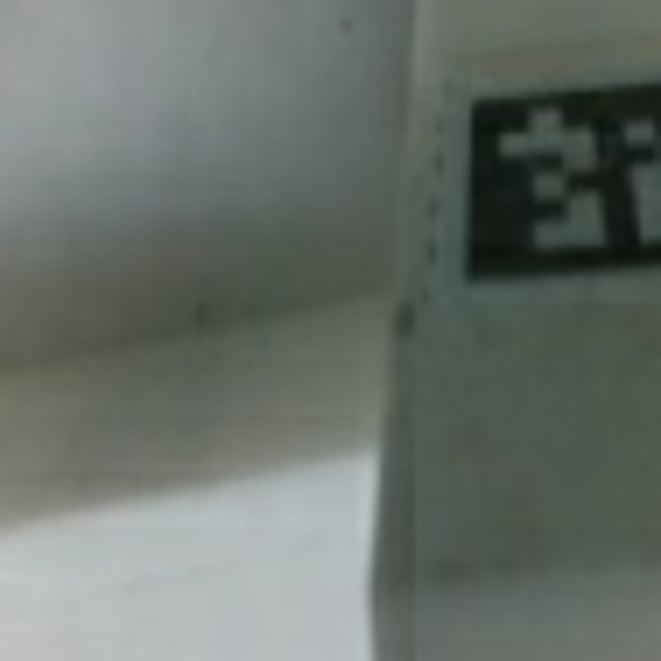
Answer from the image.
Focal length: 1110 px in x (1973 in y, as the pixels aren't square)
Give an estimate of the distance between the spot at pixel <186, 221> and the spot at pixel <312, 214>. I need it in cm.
1.8 cm
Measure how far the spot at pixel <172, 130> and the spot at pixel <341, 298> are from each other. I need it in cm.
2.6 cm or so.
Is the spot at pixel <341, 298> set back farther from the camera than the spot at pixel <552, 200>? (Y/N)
Y
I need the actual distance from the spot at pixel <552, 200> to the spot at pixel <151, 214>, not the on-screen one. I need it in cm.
Around 8.7 cm, point to point.
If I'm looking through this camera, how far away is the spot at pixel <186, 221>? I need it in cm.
The camera is 15.8 cm from the spot at pixel <186, 221>.
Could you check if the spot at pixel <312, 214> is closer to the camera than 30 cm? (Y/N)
Y
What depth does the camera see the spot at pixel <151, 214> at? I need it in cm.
15.9 cm from the camera.
